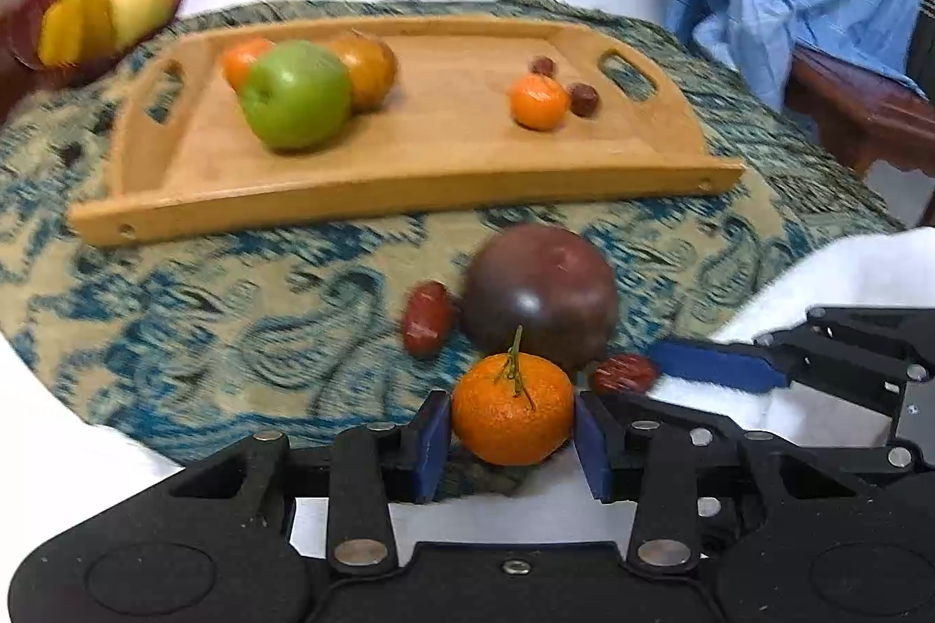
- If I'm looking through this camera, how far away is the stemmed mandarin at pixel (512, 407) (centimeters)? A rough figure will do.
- 14 cm
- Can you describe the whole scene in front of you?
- A table covered with a patterned blue, green and tan cloth holds a wooden tray with a green apple, some orange fruits and small dark red items on it. In front of the tray are a large dark round fruit or vegetable and two reddish, wrinkled date-like items, and your black gripper with blue pads is around an orange mandarin. Another black gripper arm reaches in from the right.
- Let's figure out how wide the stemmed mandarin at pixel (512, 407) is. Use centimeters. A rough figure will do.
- 3 cm
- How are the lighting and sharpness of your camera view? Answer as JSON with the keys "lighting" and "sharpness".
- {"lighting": "bright", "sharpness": "somewhat blurry in places"}
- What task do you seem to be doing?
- Picking up or moving a mandarin.
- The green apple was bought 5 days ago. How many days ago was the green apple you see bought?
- The green apple was bought 5 days ago.
